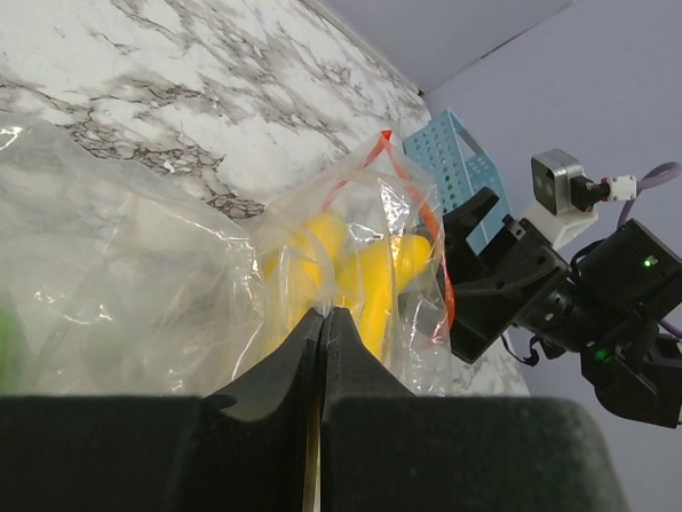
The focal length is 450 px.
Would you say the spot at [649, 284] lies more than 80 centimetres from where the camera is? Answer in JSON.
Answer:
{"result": false}
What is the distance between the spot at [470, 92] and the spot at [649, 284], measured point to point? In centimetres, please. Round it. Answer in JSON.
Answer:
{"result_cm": 64}
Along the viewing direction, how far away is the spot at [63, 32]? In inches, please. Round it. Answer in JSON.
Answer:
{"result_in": 10}
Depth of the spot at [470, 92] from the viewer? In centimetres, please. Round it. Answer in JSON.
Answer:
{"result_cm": 89}
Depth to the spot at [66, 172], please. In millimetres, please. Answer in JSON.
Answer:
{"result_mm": 232}
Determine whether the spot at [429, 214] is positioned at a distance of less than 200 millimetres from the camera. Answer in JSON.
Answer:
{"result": false}
